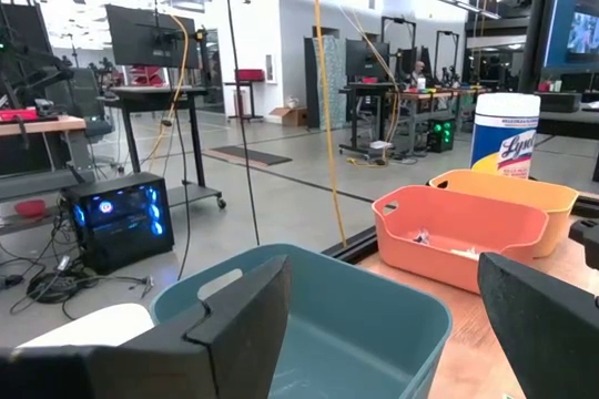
1. distance gripper fingertips→the teal bin at pixel [323, 331]?
25.7 centimeters
